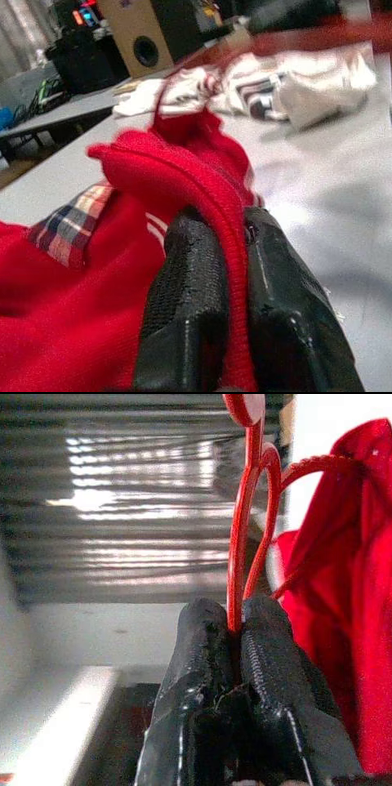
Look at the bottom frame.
Prompt: In terms of depth, which comes first from the camera: point (x=214, y=675) or point (x=254, y=602)?
Response: Point (x=214, y=675) is nearer.

Prompt: camera to point (x=254, y=447) distance pls
Response: 7.1 cm from the camera.

Prompt: How far into the scene is point (x=185, y=676), counting from the camera?
Response: Roughly 6.4 cm from the viewpoint.

